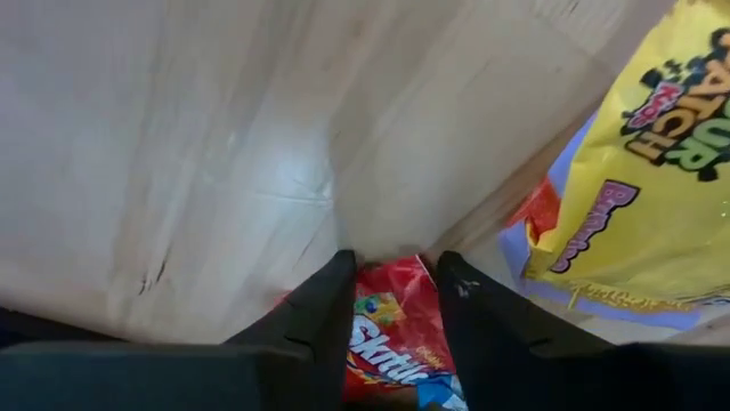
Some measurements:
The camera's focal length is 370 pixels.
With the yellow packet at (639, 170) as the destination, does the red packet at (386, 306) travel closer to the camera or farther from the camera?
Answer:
closer
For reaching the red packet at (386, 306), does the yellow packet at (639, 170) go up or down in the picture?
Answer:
down
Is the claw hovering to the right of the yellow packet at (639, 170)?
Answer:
nope
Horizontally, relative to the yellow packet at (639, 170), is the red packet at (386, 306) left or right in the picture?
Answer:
left
